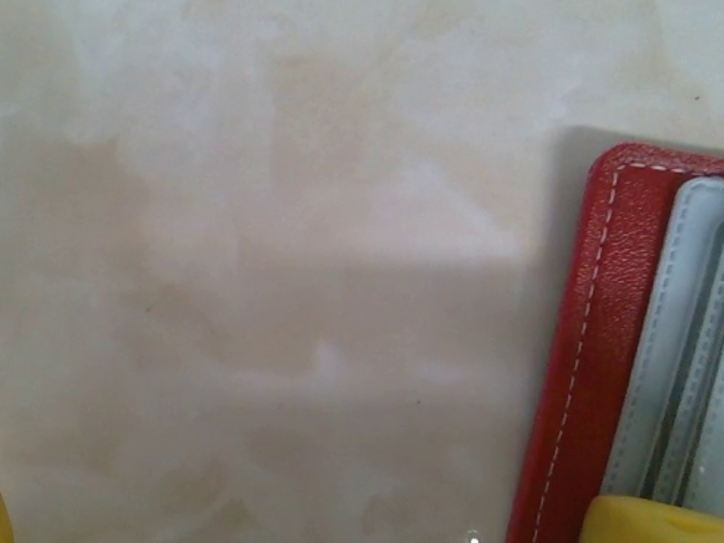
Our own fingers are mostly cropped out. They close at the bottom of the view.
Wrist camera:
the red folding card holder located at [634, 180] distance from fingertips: 77 millimeters
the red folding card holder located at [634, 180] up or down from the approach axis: up
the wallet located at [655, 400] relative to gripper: right: 57 millimeters / up: 19 millimeters / forward: 6 millimeters
